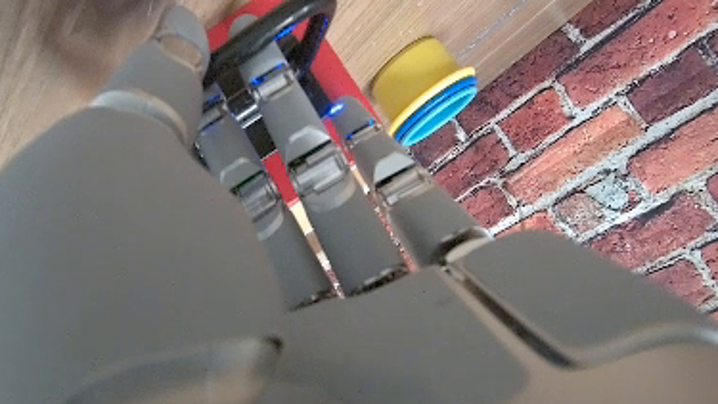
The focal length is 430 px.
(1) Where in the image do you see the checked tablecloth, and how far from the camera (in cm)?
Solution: There isn't a checked tablecloth in this view.
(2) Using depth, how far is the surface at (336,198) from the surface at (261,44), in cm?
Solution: Straight line: 5.5 cm.
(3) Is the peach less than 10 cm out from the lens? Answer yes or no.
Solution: I can't tell, because I don't see any peach.
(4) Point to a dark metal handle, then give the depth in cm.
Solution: (276,23), 13.5 cm
